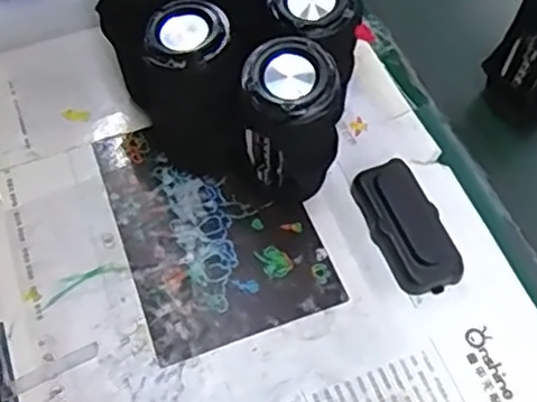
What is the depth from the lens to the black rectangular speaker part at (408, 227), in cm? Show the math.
Edges: (375, 166), (441, 292)
True size across the view ≈ 11.1 cm
Apparent size = √((441 − 375)² + (292 − 166)²) = 142 px
Focal length ≈ 690 px
Depth = focal length × true size / apparent size = 690 × 11.1 / 142 = 53.9 cm
